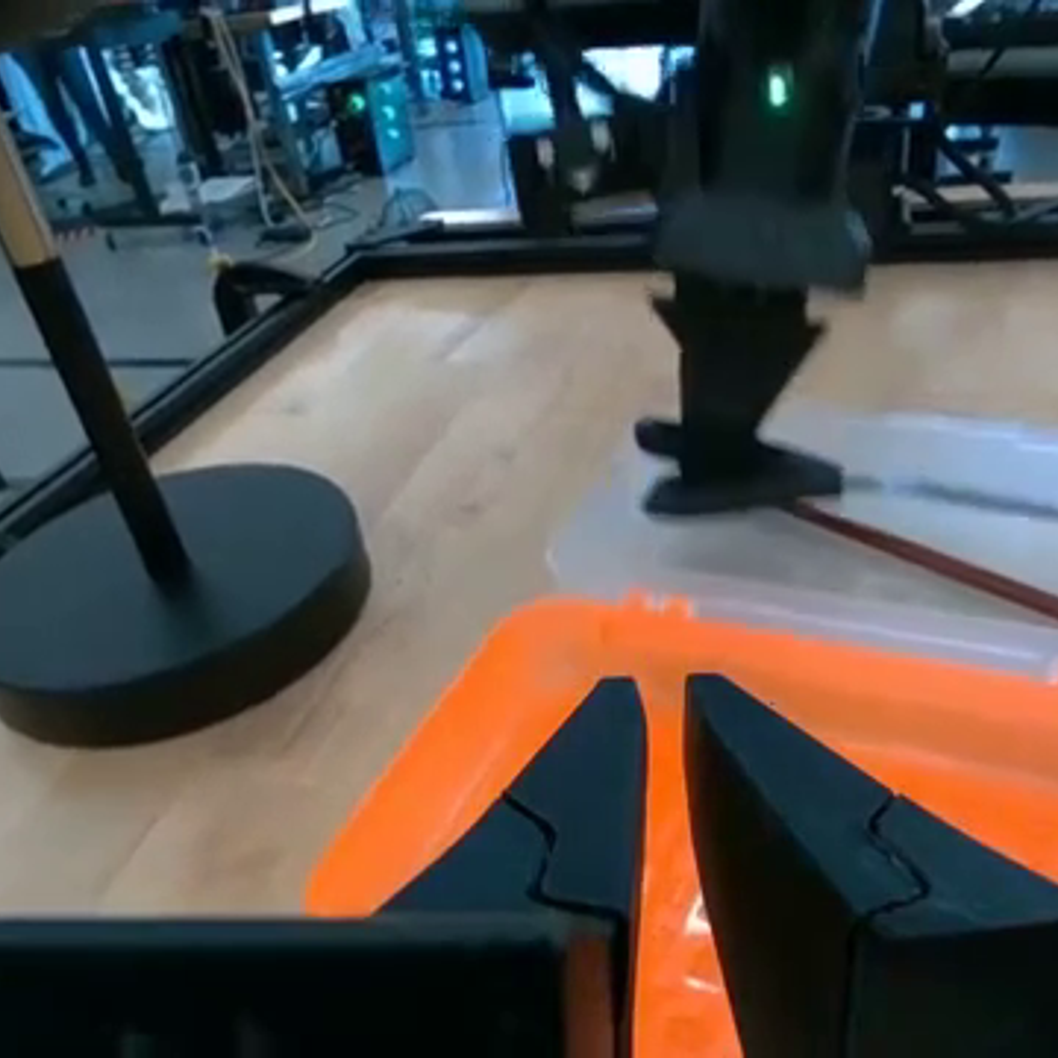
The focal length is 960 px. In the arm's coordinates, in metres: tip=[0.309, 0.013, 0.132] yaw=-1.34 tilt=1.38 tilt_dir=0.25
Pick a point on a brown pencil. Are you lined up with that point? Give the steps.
Brown pencil: at (977, 574)
Going straight down, the gripper lands: below the picture
Gap right in the picture ≈ 0.126 m
Gap up in the picture ≈ 0.203 m
Picture right, in the arm's axes = (cos(yaw), sin(yaw)) = (cos(-1.34), sin(-1.34)) = (0.229, -0.973)
Picture up, in the arm's axes = (-sin(yaw), cos(yaw)) = (0.973, 0.229)
Move = gap right · picture right + gap up · picture up = 0.126 · (0.229, -0.973) + 0.203 · (0.973, 0.229) = (0.226, -0.076) m
Goal = tip + move = (0.309, 0.013) + (0.226, -0.076) = (0.535, -0.063) m
Length of the move = √(0.226² + (-0.076)²) = 0.238 m
Lined up (within 0.02 m)? 0.238 ≥ 0.02, so no
